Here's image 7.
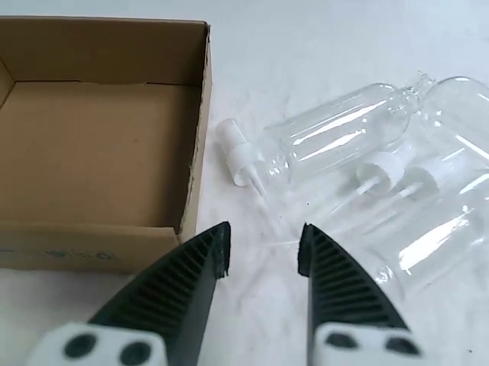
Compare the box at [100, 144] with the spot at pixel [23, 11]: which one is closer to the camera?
box at [100, 144]
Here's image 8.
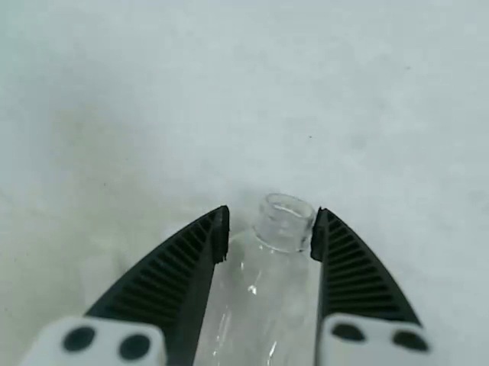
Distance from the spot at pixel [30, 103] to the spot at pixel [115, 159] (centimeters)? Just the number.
4.7
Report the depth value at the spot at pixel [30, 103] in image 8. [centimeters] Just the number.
16.3
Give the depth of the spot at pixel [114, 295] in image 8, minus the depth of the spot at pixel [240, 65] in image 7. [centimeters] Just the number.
-20.1
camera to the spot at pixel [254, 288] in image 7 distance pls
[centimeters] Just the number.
18.9
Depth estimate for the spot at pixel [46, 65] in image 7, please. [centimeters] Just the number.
25.3
